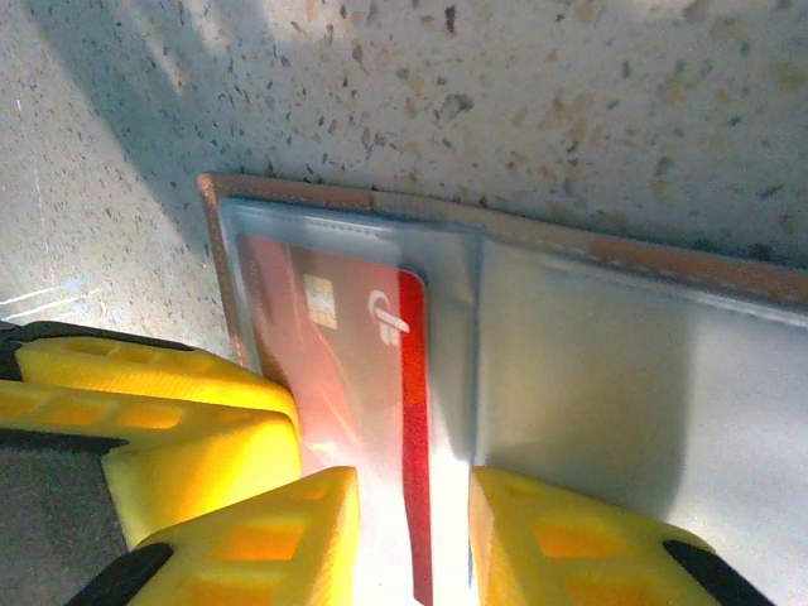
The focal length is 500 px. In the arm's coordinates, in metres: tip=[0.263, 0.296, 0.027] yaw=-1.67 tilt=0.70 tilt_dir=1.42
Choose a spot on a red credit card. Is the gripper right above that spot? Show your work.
Red credit card: at (337, 321)
Going straight down, the gripper lands at: (440, 467)
Offset right in the picture ≈ -0.026 m
Offset up in the picture ≈ 0.026 m
Picture right, in the arm's axes = (cos(yaw), sin(yaw)) = (cos(-1.67), sin(-1.67)) = (-0.099, -0.995)
Picture up, in the arm's axes = (-sin(yaw), cos(yaw)) = (0.995, -0.099)
Move = offset right × picture right + offset up × picture up = -0.026 × (-0.099, -0.995) + 0.026 × (0.995, -0.099) = (0.028, 0.023) m
Goal = tip + move = (0.263, 0.296) + (0.028, 0.023) = (0.291, 0.319) m
Distance to move = √(0.028² + 0.023²) = 0.036 m
Lined up (within 0.02 m)? 0.036 ≥ 0.02, so no
